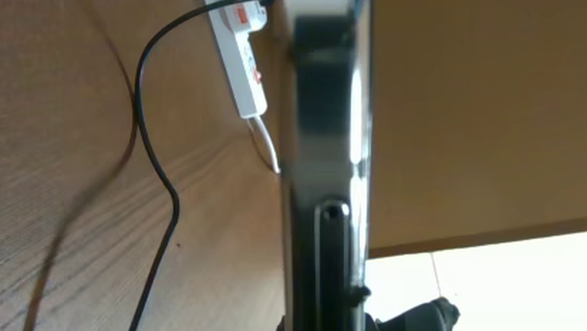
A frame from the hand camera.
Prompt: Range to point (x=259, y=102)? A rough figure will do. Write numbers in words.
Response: Five hundred ninety-five millimetres

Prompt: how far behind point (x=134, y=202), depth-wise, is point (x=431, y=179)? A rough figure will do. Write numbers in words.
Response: Five hundred seventy-eight millimetres

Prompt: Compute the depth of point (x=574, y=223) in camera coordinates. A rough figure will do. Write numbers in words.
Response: Eight hundred ninety-three millimetres

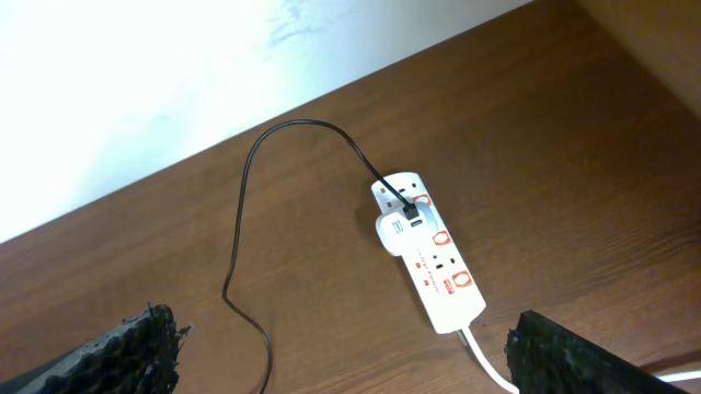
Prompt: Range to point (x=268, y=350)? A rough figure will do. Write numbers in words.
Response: Four hundred forty-seven millimetres

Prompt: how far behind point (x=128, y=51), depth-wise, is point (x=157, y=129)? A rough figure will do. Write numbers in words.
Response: One hundred nine millimetres

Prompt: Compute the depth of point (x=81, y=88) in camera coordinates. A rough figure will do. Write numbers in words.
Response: Four hundred eighteen millimetres

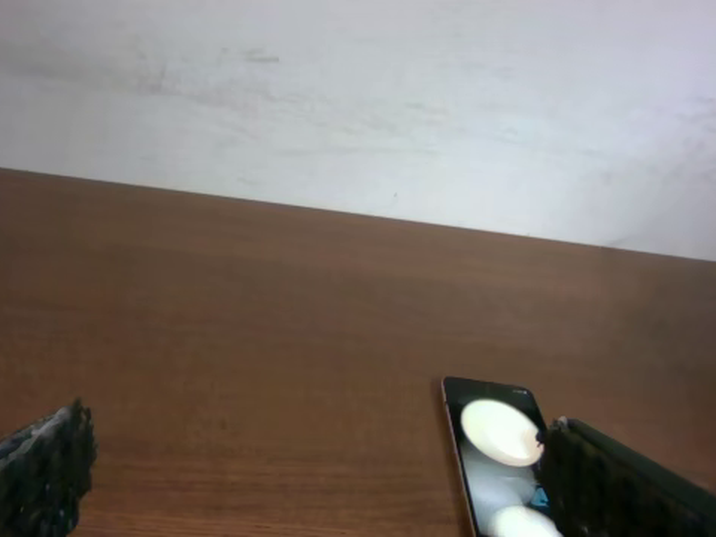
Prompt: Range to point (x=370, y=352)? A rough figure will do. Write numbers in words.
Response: Three hundred ninety-four millimetres

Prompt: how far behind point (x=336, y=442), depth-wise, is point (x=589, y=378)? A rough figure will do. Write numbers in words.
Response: One hundred thirteen millimetres

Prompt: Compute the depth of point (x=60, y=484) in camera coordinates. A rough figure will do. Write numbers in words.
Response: Eighty millimetres

